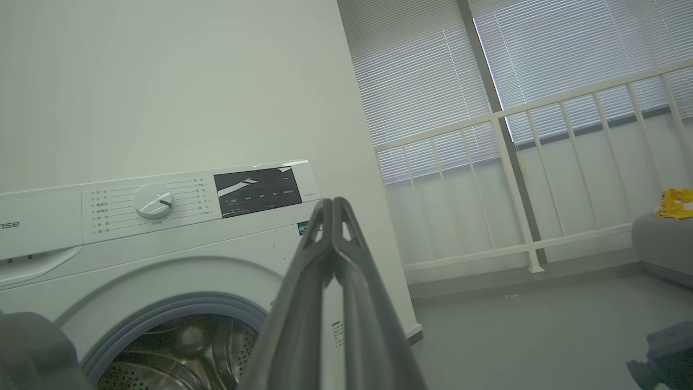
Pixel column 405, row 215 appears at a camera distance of 2.0 m.
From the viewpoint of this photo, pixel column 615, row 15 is 1.5 m away.
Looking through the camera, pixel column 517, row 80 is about 1.7 m away.
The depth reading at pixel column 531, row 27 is 1.6 m.
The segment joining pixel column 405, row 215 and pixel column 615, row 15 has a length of 1.8 m.
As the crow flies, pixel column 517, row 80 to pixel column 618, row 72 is 0.6 m.
